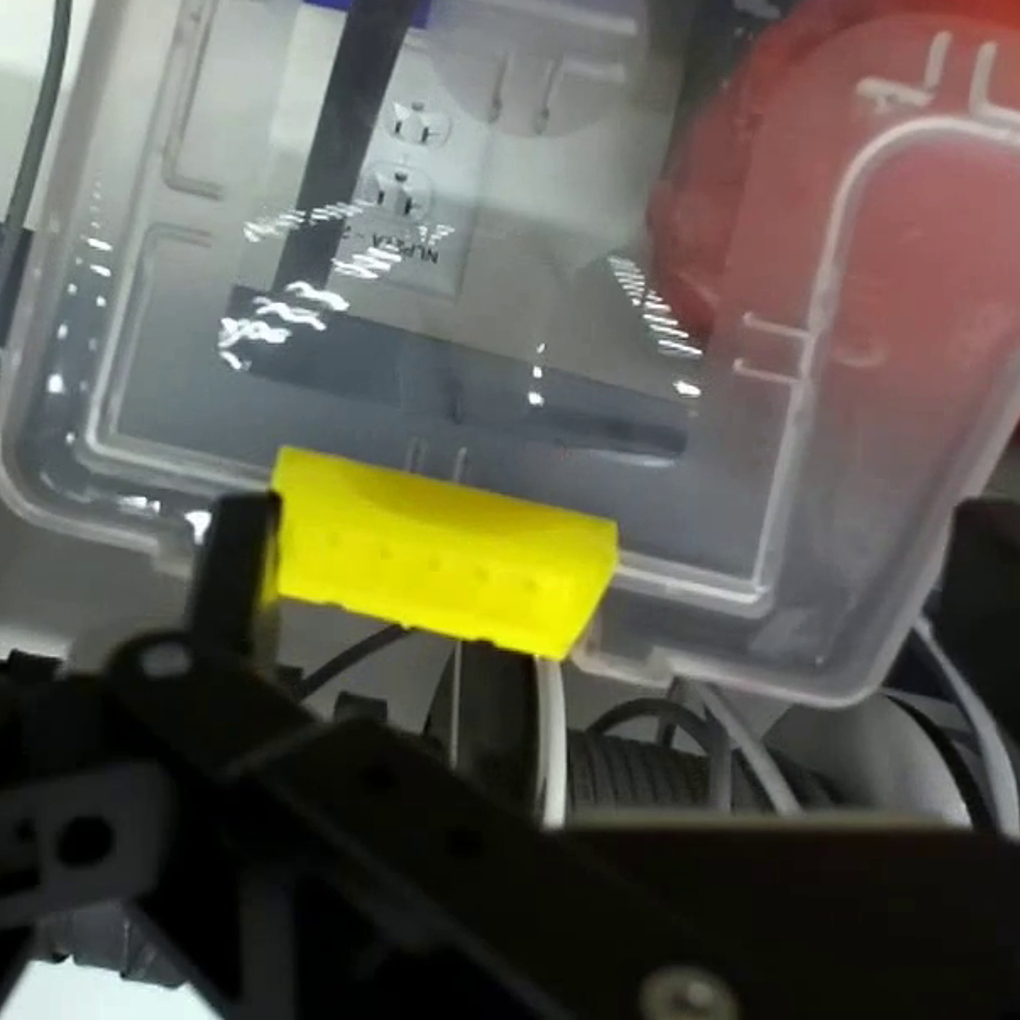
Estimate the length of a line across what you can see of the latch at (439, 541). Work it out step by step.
True size ≈ 2.2 cm
Opposite edges: (419, 630), (453, 485)
Size in pixels = √((453 - 419)² + (630 - 485)²) = 149 px
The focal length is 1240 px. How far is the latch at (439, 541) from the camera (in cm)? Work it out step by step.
Depth = focal length × true size / size in pixels = 1240 × 2.2 / 149 = 18.3 cm
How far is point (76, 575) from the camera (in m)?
0.446
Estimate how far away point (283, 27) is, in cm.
19.9
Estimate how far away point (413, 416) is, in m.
0.201
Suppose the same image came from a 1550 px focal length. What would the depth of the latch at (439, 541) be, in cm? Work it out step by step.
Depth = focal length × true size / size in pixels = 1550 × 2.2 / 149 = 22.9 cm
